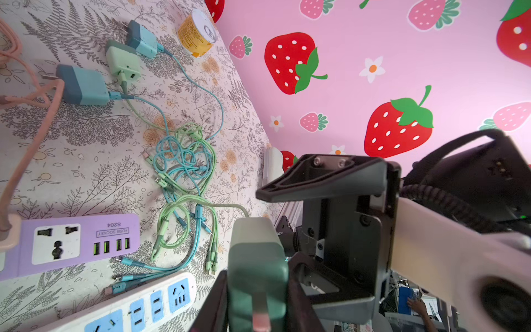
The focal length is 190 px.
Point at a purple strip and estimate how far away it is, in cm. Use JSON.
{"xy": [72, 244], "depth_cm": 20.2}
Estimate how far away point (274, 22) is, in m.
0.596
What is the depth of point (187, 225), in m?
0.341
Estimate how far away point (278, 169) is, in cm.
60.8
